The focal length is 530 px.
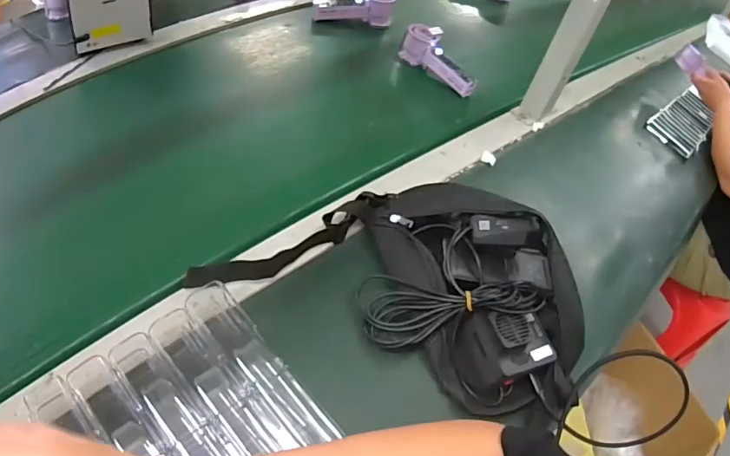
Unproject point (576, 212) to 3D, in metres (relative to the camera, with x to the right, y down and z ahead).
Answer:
(0.298, -0.027, 0.713)

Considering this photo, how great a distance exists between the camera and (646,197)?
791 mm

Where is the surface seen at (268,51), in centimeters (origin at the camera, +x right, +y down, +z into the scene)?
(-15.4, -29.1, 82.8)

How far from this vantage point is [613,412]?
45.07 inches

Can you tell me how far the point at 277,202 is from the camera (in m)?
0.615

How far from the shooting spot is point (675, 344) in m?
1.225

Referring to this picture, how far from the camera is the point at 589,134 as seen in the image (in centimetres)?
88.5

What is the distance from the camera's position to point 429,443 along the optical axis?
28.1cm

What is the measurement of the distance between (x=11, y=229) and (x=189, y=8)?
1.768 ft

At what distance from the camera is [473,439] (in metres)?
0.287

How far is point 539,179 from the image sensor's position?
0.739 meters

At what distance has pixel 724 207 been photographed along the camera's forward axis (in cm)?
94.8

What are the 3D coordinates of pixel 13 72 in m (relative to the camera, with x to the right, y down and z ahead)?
(-0.556, -0.270, 0.694)
